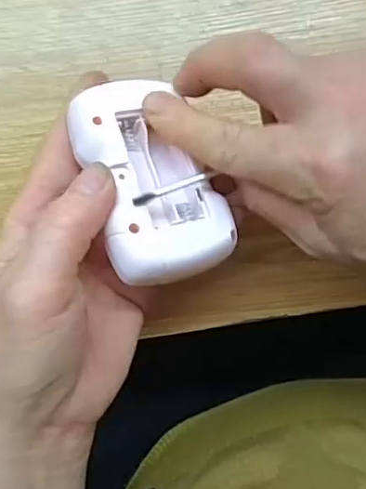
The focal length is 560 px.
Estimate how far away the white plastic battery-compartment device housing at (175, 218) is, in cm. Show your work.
Opposite edges: (114, 81), (183, 279)
True size ≈ 8.8 cm
Apparent size = sqrt((183 - 114)^2 + (279 - 81)^2) = 210 px
Distance = focal length * true size / apparent size = 560 * 8.8 / 210 = 23.5 cm
